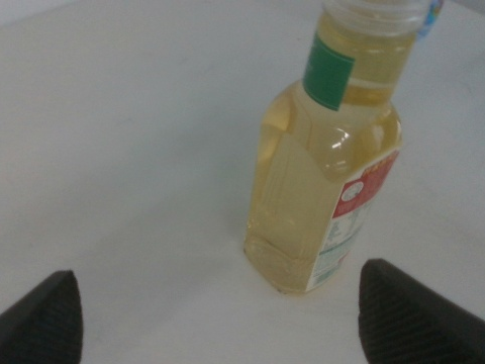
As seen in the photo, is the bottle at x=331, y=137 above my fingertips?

Yes.

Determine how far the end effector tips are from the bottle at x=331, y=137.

I estimate 116 mm.

